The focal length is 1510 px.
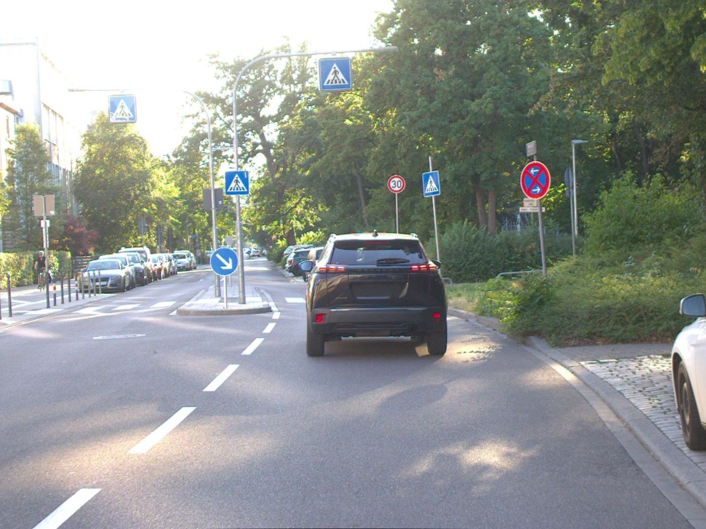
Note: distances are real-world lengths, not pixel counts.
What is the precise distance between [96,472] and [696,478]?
3.80 meters

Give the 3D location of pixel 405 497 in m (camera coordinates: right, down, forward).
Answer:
(0.31, 1.35, 8.80)

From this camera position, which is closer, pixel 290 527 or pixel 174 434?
pixel 290 527

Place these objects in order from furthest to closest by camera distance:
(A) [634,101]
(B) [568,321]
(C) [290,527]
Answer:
1. (A) [634,101]
2. (B) [568,321]
3. (C) [290,527]

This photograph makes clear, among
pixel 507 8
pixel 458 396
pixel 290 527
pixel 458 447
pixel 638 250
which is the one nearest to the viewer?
pixel 290 527

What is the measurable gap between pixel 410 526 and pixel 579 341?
1223 cm

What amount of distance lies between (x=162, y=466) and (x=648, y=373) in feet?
23.1

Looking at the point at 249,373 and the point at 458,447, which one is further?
the point at 249,373

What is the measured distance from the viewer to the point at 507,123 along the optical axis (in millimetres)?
51678

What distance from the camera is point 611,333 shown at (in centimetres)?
2005

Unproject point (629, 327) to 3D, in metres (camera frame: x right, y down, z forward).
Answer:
(3.63, 0.82, 19.97)

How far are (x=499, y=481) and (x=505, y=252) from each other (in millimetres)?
41571

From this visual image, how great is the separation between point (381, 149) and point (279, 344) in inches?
1878

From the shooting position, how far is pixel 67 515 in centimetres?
817

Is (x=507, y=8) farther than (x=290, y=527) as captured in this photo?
Yes

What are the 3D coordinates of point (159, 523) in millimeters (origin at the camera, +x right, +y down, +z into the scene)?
(-1030, 1373, 8057)

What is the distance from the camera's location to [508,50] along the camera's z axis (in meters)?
49.6

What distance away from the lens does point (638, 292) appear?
67.4 ft

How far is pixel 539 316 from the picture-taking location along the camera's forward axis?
21065 millimetres

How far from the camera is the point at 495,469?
9886 mm

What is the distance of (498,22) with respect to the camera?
50.4 metres

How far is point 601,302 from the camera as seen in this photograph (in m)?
20.6

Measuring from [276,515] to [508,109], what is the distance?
44634 mm
